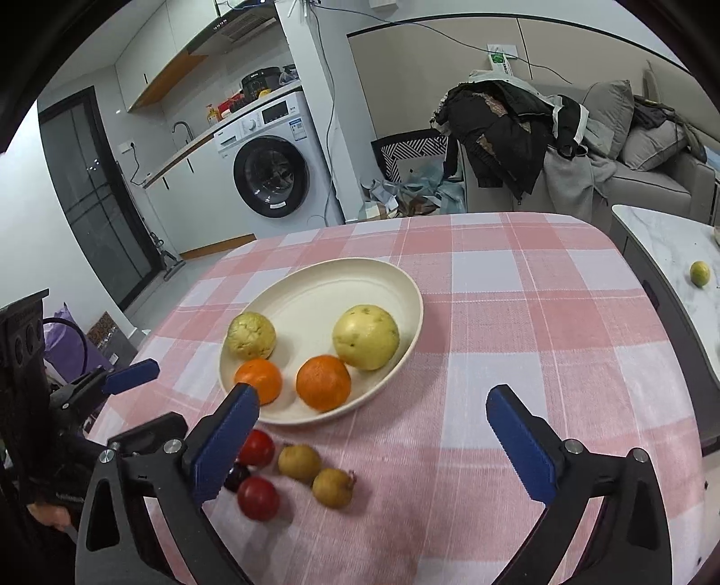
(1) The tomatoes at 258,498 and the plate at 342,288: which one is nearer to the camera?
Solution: It looks like the tomatoes is nearer.
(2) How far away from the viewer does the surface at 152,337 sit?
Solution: Around 1.1 feet.
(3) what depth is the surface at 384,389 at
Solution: About 0.6 feet from the camera.
